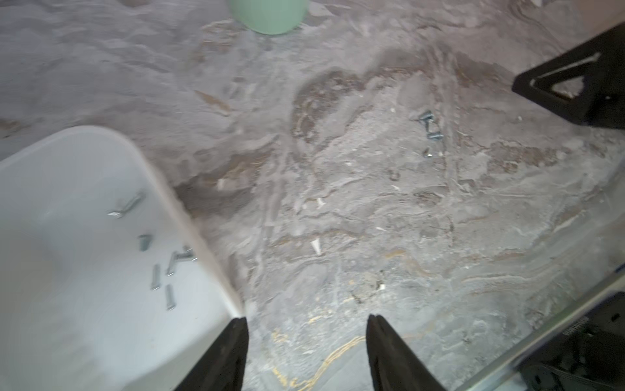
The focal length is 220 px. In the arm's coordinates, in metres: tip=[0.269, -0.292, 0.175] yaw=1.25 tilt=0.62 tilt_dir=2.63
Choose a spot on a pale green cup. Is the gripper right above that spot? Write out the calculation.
Pale green cup: at (270, 17)
Spot straight below the gripper: (288, 266)
Gap right in the picture ≈ -0.026 m
Gap up in the picture ≈ 0.268 m
Picture right, in the arm's axes = (cos(yaw), sin(yaw)) = (cos(1.25), sin(1.25)) = (0.315, 0.949)
Picture up, in the arm's axes = (-sin(yaw), cos(yaw)) = (-0.949, 0.315)
Move = gap right × picture right + gap up × picture up = -0.026 × (0.315, 0.949) + 0.268 × (-0.949, 0.315) = (-0.263, 0.060) m
New position = tip + move = (0.269, -0.292) + (-0.263, 0.060) = (0.006, -0.232) m
Distance to move = √((-0.263)² + 0.060²) = 0.270 m
Lined up (within 0.02 m)? 0.270 ≥ 0.02, so no
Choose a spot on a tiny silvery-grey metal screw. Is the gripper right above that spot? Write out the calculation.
Tiny silvery-grey metal screw: at (168, 287)
Spot straight below the gripper: (288, 266)
Gap right in the picture ≈ -0.127 m
Gap up in the picture ≈ -0.017 m
Picture right, in the arm's axes = (cos(yaw), sin(yaw)) = (cos(1.25), sin(1.25)) = (0.315, 0.949)
Picture up, in the arm's axes = (-sin(yaw), cos(yaw)) = (-0.949, 0.315)
Move = gap right × picture right + gap up × picture up = -0.127 × (0.315, 0.949) + (-0.017) × (-0.949, 0.315) = (-0.024, -0.126) m
New position = tip + move = (0.269, -0.292) + (-0.024, -0.126) = (0.245, -0.418) m
Distance to move = √((-0.024)² + (-0.126)²) = 0.128 m
Lined up (within 0.02 m)? 0.128 ≥ 0.02, so no
